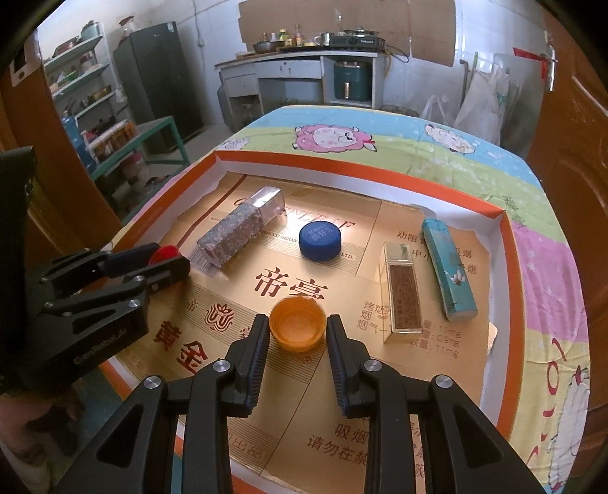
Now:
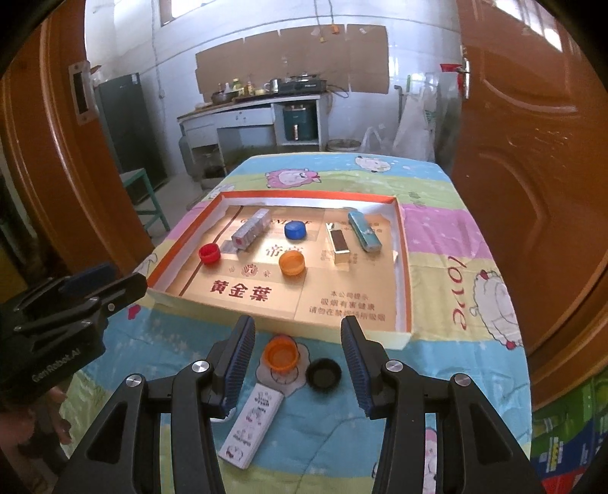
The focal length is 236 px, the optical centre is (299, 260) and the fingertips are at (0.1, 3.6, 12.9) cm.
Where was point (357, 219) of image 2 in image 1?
[438, 238]
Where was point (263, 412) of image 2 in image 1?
out of view
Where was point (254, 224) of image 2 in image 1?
[245, 217]
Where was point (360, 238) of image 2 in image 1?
[442, 286]
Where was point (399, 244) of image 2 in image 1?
[503, 309]
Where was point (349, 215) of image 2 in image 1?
[424, 224]
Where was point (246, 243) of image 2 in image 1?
[225, 255]
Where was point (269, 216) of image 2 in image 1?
[280, 202]
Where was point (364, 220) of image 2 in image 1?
[448, 244]
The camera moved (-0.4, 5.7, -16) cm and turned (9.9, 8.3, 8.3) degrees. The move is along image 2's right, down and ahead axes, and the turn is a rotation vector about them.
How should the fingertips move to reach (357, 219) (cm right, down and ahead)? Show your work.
Match in image 1: (438, 238)
Lens distortion: significant, but it mostly cancels in the depth
Corrected for the turn = (438, 238) rotated by (-9.9, -8.3, -8.3) degrees = (393, 263)
Shift in y = 263 − 219 = 44 px
Pixels from centre = 263 − 260 = 3 px
Depth = (focal length × move down − pixels from centre × move ahead) ÷ shift = (236 × 5.7 − 3 × (-16)) ÷ 44 = (1345.2 − (-48)) ÷ 44 = 1393.2 ÷ 44 = 31.7 cm
Right of the camera ≈ 8.0 cm
Down from the camera ≈ -5.7 cm
From the fingertips = (right, down, depth) − fingertips = (8.0, -5.7, 31.7) − (0.1, 3.6, 12.9) = (7.9, -9.3, 18.8) cm
Would the fingertips close on that exact spot? no
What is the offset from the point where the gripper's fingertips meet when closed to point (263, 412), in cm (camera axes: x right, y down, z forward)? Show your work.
Match in image 1: out of view, so can't triangulate
Estimated depth ≈ 15.8 cm
Right of the camera ≈ -2.9 cm
Down from the camera ≈ 12.2 cm
From the fingertips = (right, down, depth) − fingertips = (-2.9, 12.2, 15.8) − (0.1, 3.6, 12.9) = (-3.0, 8.6, 2.9) cm
Would the fingertips close on that exact spot? no
